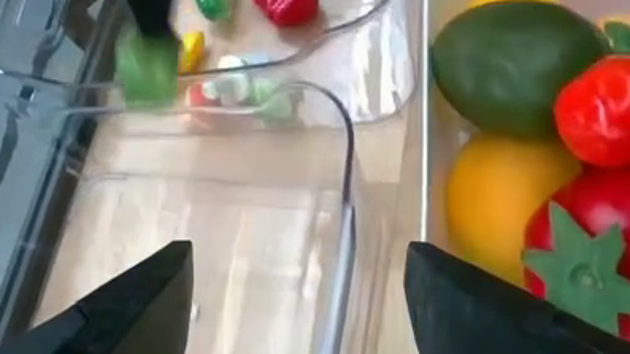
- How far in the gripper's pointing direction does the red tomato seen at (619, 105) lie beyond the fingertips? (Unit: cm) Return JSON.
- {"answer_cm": 5.2}
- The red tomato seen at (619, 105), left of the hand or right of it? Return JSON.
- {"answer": "right"}
